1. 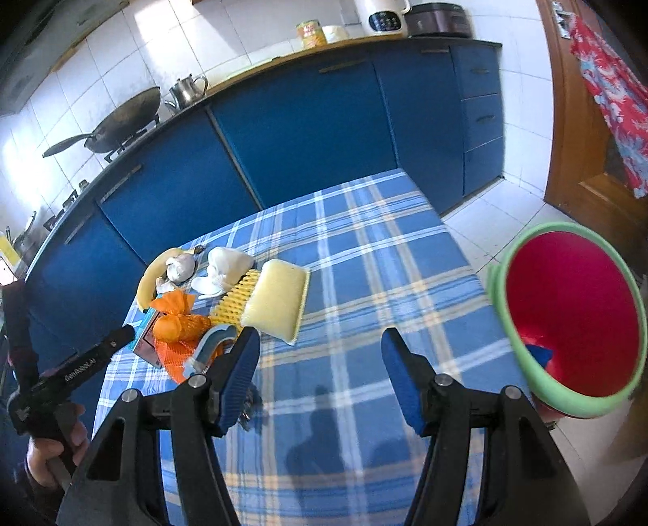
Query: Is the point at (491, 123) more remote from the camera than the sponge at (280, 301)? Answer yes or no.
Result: yes
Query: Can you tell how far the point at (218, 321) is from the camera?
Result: 254 mm
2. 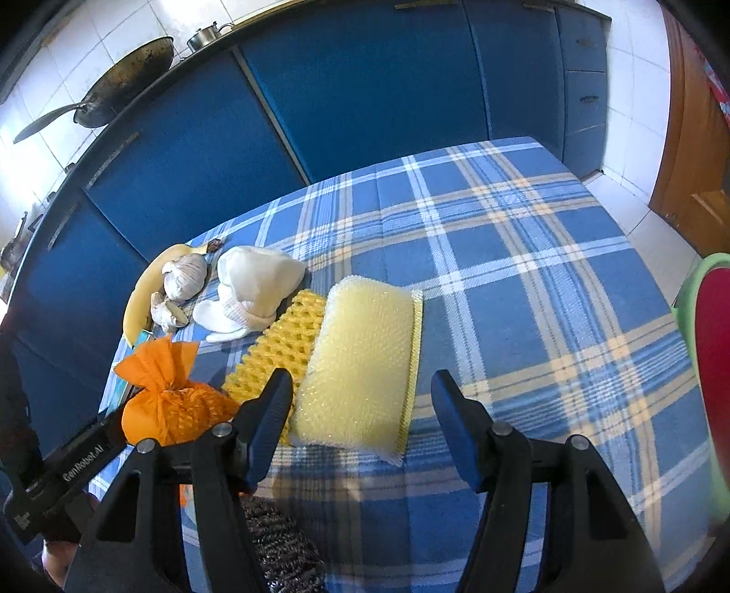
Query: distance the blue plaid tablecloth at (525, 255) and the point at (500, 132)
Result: 640 mm
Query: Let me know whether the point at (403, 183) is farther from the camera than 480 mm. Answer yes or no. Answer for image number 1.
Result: no
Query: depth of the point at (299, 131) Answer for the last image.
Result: 429 mm
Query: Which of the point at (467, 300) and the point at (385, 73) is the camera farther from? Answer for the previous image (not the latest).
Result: the point at (385, 73)
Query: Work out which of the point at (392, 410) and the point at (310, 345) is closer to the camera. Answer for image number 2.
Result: the point at (392, 410)
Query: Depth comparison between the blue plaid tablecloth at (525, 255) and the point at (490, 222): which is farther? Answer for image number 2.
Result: the point at (490, 222)
